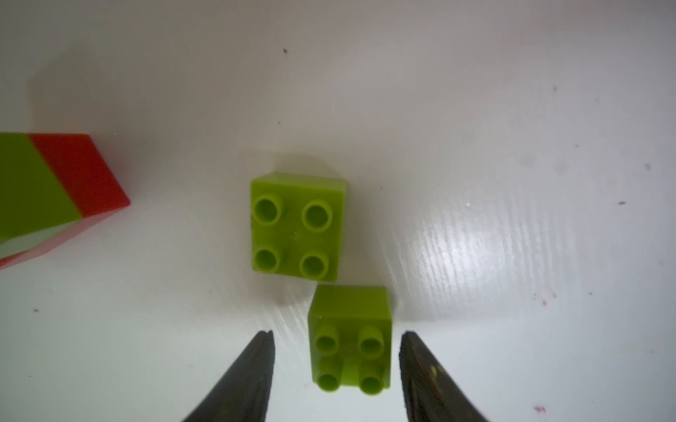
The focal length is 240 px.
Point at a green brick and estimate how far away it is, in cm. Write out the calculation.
Position in the image: (296, 204)
Edges: (251, 221), (341, 231)
Span in the image = sqrt((341 - 251)^2 + (231 - 221)^2) = 91 px
True span ≈ 3.0 cm
Depth = focal length * true span / span in the image = 240 * 3.0 / 91 = 7.9 cm
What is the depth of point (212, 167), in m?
0.095
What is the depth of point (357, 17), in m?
0.075
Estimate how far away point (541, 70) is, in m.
0.073
